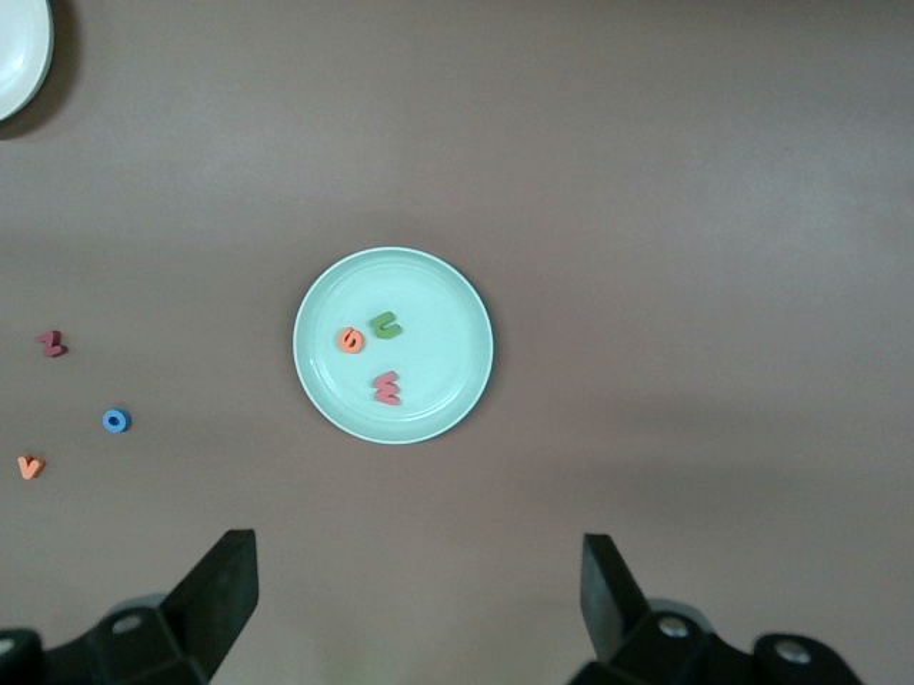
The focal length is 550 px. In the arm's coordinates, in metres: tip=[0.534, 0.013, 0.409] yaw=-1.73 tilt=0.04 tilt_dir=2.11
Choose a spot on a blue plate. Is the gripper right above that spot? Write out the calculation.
Blue plate: pixel (443, 348)
Spot straight below the gripper: (458, 346)
Error right in the picture ≈ -0.015 m
Error up in the picture ≈ -0.002 m
Picture right, in the arm's axes = (cos(yaw), sin(yaw)) = (cos(-1.73), sin(-1.73)) = (-0.159, -0.987)
Picture up, in the arm's axes = (-sin(yaw), cos(yaw)) = (0.987, -0.159)
Move = error right * picture right + error up * picture up = -0.015 * (-0.159, -0.987) + (-0.002) * (0.987, -0.159) = (0.000, 0.015) m
Target = tip + move = (0.534, 0.013) + (0.000, 0.015) = (0.534, 0.028) m
Length of the move = sqrt(0.000^2 + 0.015^2) = 0.015 m
Lined up (within 0.02 m)? 0.015 < 0.02, so yes
